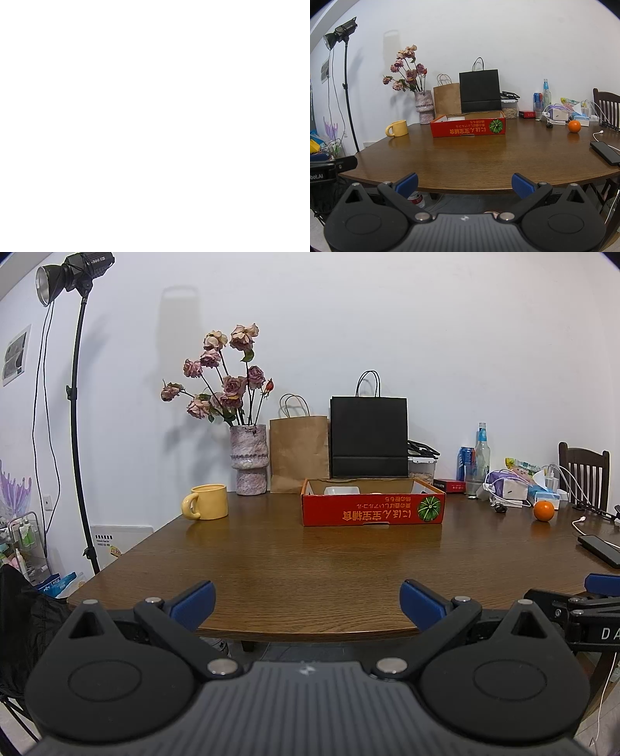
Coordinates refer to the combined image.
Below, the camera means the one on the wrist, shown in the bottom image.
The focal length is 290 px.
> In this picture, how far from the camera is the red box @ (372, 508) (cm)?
Looks like 61.5 cm.
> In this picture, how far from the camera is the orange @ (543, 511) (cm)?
Looks like 58.3 cm.
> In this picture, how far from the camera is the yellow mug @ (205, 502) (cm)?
Looks like 68.7 cm.
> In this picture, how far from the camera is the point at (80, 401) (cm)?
Looks like 100.8 cm.
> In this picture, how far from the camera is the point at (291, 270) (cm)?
Looks like 84.2 cm.
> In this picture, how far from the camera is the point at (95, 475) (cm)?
Looks like 110.0 cm.
